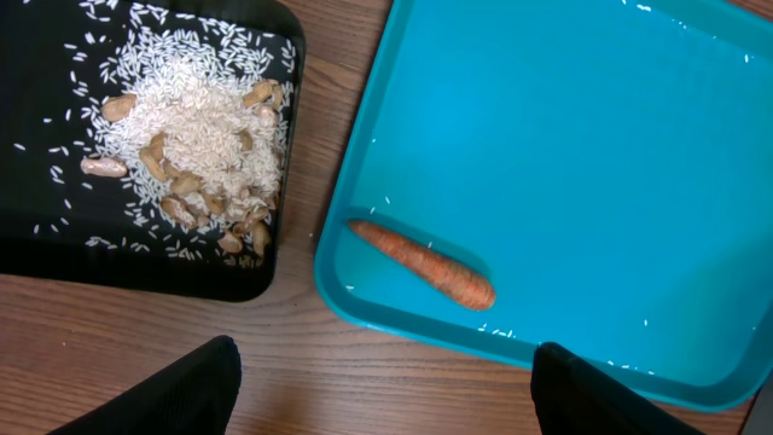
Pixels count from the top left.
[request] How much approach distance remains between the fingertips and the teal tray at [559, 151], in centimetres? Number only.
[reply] 21.8
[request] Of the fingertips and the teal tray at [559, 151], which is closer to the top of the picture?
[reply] the teal tray at [559, 151]
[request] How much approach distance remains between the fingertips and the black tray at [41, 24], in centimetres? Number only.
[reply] 20.1
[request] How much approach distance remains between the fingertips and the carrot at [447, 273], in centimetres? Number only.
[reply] 16.7
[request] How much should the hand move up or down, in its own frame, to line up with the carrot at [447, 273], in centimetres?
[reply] 8.8 down
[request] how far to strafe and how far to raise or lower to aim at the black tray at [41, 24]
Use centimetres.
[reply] 21.6 left, then 7.4 up
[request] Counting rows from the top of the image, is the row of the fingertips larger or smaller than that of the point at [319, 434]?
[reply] smaller
